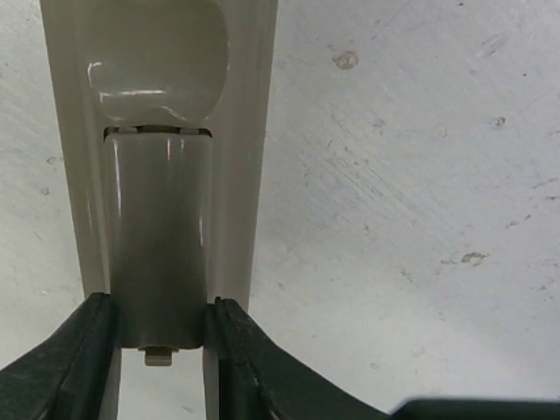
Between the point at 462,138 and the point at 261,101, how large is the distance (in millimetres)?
60

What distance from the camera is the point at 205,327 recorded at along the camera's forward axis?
5.39 inches

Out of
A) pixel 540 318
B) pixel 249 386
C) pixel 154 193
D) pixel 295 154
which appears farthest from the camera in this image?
pixel 540 318

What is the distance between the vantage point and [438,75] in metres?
0.147

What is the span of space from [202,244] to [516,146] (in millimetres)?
87

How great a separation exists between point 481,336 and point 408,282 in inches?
1.53

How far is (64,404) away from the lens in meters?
0.071

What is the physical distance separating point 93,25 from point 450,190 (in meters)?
0.107

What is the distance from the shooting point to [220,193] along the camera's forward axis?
13.5 centimetres

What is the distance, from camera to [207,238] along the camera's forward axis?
13.4cm

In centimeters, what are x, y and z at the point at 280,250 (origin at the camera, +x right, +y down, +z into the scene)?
(-0.1, 1.2, 17.6)

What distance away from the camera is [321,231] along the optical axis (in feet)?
0.570

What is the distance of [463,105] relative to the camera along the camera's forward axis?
0.153 metres

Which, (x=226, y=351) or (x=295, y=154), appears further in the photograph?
(x=295, y=154)

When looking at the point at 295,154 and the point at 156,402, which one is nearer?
the point at 295,154

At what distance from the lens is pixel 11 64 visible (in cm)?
13.3

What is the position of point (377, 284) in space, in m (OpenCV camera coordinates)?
(0.030, 0.024, 0.189)

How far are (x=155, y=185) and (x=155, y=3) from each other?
0.125 ft

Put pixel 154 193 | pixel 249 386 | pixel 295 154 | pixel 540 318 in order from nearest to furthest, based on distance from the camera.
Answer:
1. pixel 249 386
2. pixel 154 193
3. pixel 295 154
4. pixel 540 318

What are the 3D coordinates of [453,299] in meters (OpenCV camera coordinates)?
(0.054, 0.029, 0.195)

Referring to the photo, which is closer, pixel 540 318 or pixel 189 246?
pixel 189 246

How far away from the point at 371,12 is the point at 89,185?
2.98 inches

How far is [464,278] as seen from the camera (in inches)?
7.46
